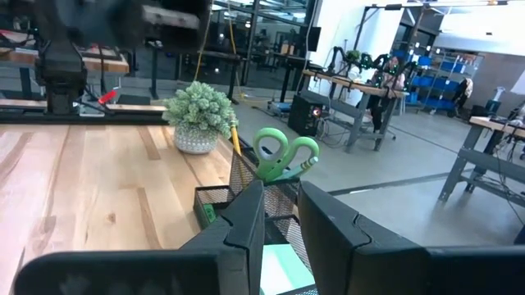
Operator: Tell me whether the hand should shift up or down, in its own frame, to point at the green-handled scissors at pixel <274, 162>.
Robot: down
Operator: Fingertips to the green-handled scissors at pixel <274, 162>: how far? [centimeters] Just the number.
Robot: 21.3
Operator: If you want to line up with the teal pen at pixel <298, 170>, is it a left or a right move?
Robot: right
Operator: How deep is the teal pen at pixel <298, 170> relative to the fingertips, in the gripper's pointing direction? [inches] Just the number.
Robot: 7.6
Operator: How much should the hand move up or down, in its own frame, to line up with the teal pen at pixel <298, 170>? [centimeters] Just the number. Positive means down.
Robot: 8.6
